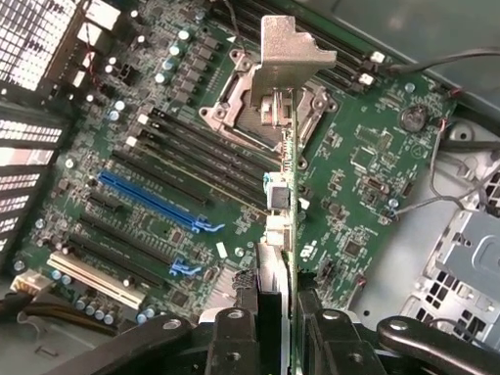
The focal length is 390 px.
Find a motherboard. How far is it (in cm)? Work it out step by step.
Position in the image: (147, 224)
Endpoints: (73, 90), (372, 260)
Size in the image = √((372 − 73)² + (260 − 90)²) = 344 px
Real size ≈ 29.5 cm
Depth = focal length × real size ÷ size in the image = 390 × 29.5 ÷ 344 = 33.4 cm
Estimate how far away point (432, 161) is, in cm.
31.6
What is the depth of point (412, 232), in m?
0.354
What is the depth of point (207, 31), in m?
0.327
